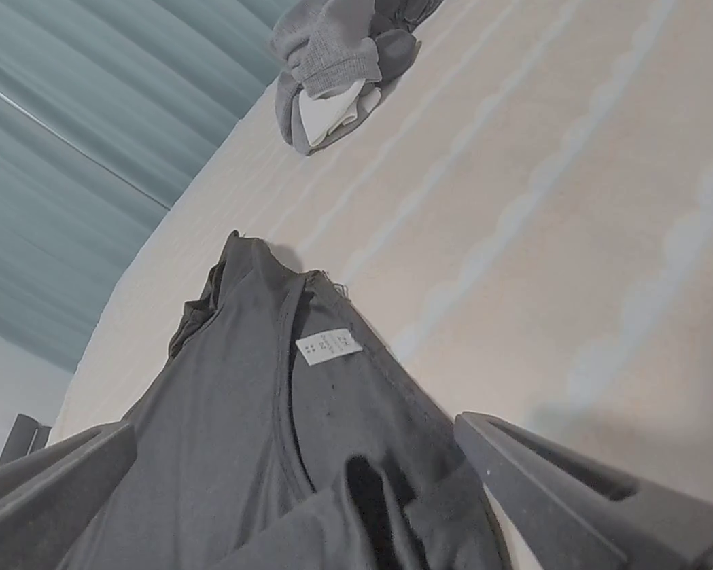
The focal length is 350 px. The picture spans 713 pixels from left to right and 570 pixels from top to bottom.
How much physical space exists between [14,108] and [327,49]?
178.2cm

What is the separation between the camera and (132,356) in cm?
53.2

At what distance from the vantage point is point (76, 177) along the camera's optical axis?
133.5cm

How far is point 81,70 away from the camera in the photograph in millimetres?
1060

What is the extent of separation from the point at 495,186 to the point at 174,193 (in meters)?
1.726

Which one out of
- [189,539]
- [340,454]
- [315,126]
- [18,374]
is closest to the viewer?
[340,454]

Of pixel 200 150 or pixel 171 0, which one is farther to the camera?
pixel 200 150

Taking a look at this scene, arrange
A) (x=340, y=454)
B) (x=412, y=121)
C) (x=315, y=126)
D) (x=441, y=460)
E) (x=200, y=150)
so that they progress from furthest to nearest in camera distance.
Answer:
(x=200, y=150) → (x=315, y=126) → (x=412, y=121) → (x=340, y=454) → (x=441, y=460)

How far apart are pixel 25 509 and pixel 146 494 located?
12.01 inches

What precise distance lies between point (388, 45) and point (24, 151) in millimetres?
1863

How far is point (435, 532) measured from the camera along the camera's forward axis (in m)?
0.114

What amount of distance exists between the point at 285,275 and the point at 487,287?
0.519 ft

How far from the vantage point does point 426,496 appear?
0.126 metres

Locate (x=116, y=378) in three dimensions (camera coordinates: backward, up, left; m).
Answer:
(-0.545, -0.182, 0.430)

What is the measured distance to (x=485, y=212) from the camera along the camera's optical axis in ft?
0.620

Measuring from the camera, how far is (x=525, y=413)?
12.8cm

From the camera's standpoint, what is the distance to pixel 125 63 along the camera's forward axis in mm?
1122

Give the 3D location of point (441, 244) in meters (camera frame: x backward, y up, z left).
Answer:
(-0.201, 0.023, -0.049)

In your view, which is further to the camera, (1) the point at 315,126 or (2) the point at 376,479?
(1) the point at 315,126

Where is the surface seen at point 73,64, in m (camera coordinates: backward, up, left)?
(-1.029, 0.950, 1.196)

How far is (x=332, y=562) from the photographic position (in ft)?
0.442

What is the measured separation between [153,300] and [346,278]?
554 millimetres
